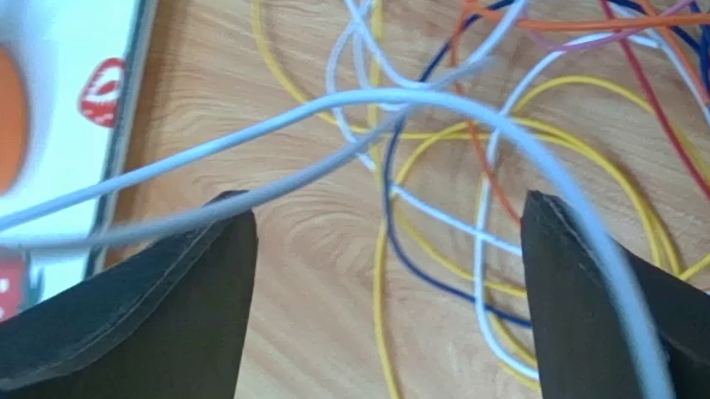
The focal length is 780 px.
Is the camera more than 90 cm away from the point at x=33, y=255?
No
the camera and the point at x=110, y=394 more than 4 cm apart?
Yes
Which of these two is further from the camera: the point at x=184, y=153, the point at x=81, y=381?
The point at x=184, y=153
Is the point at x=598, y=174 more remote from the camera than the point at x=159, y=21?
No
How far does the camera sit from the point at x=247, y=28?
29.1 cm
